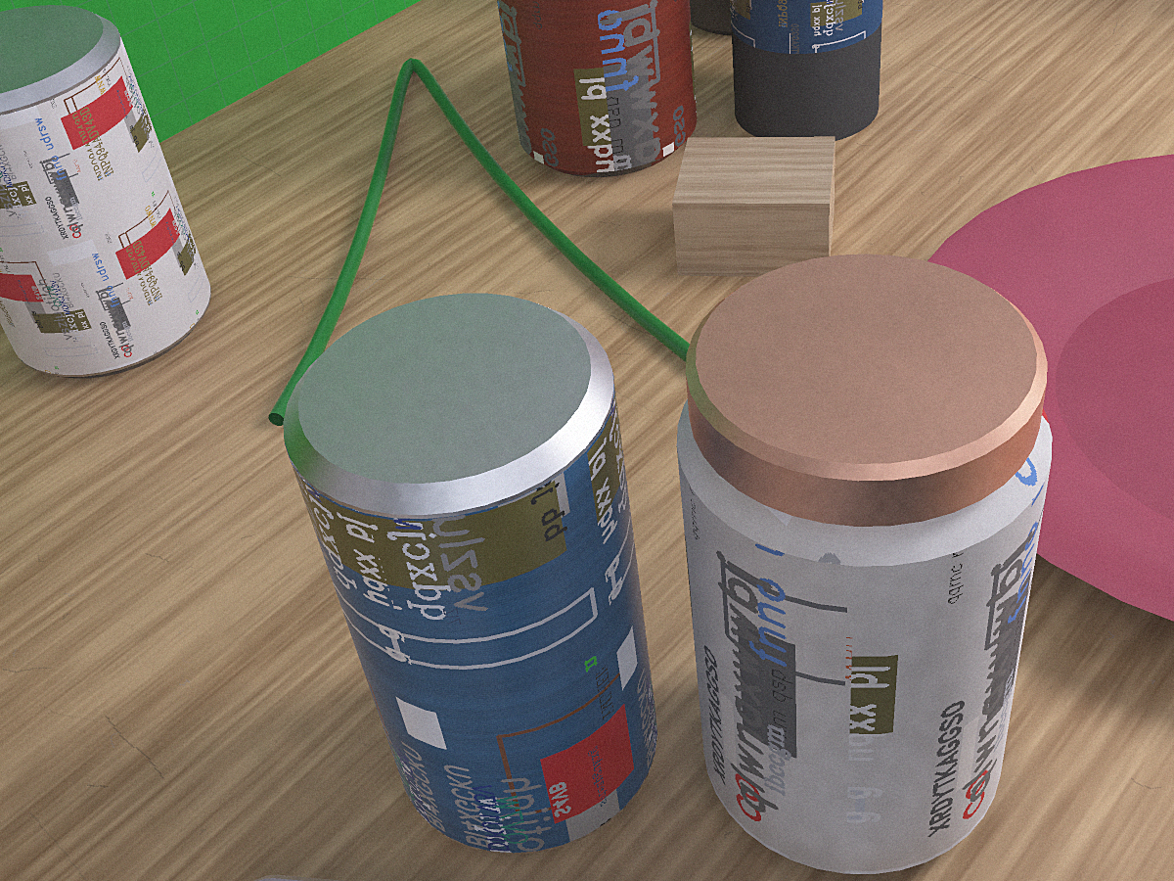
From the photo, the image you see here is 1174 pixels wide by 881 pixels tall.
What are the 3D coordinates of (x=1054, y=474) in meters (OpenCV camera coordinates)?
(0.133, 0.010, 0.386)

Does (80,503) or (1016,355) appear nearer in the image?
(1016,355)

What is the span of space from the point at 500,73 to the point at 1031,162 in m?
0.244

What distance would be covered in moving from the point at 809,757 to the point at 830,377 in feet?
0.275

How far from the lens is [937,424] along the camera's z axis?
0.233 m

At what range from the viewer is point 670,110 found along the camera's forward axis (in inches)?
21.07

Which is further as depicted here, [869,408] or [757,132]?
[757,132]

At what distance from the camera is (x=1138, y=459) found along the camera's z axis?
39.4 centimetres

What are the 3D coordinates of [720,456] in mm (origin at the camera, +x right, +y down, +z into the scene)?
(24, 3, 244)

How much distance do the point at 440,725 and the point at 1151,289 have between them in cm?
29.4

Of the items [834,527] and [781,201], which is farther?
[781,201]

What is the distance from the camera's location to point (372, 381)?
26.9 cm

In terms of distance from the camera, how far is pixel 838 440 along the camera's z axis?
0.764 feet

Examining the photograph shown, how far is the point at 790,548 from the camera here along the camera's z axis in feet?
0.792

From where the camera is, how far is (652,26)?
1.667 ft

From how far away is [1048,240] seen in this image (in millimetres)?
461

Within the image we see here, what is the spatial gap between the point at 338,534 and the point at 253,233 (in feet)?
1.041

